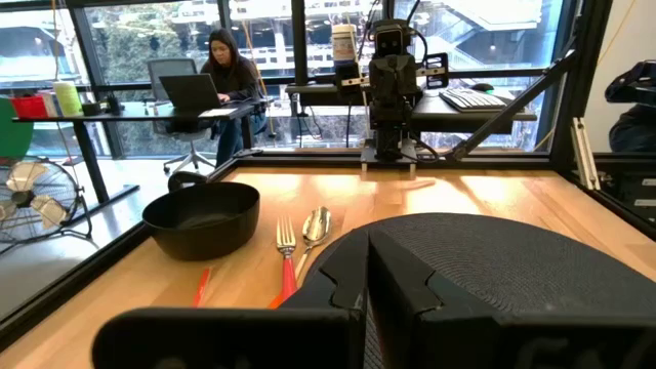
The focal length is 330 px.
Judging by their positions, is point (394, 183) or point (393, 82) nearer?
point (393, 82)

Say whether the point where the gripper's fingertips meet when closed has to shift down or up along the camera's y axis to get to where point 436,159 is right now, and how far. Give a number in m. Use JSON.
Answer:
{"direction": "up", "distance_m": 0.083}

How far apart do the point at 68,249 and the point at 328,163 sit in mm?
2255

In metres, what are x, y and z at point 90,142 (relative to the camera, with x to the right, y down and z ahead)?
(-1.919, -0.358, 2.624)

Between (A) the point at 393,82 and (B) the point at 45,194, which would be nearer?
(A) the point at 393,82

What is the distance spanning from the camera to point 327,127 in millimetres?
2795

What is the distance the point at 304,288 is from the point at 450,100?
1.24 meters

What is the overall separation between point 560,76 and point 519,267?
466mm

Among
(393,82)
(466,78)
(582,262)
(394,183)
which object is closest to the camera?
(582,262)

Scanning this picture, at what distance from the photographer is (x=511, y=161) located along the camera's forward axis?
0.74m

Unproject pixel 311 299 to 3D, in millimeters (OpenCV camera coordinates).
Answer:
(-4, 21, 61)

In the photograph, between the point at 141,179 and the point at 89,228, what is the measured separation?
97.0 cm

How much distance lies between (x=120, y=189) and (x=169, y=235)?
3.17 meters

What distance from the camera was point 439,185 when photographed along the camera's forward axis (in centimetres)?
67.1

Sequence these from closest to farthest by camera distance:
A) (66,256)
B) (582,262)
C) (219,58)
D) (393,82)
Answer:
(582,262) < (393,82) < (66,256) < (219,58)

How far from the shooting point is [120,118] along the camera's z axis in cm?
212.3

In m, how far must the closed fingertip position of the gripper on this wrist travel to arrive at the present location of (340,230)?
0.40

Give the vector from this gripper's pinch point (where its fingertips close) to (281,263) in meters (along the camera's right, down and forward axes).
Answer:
(-0.075, 0.080, 0.324)

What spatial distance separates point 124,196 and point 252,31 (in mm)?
1947

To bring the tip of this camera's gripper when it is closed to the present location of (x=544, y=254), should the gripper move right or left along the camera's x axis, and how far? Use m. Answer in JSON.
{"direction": "right", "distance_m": 0.264}

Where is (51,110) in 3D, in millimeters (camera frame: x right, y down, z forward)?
(-1861, -517, 2186)

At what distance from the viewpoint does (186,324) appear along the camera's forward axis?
35 millimetres

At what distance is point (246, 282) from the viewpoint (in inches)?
15.69

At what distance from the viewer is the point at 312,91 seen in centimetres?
112.7

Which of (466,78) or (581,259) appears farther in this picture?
(466,78)

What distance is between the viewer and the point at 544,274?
1.260ft

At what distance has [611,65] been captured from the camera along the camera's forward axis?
2.22m
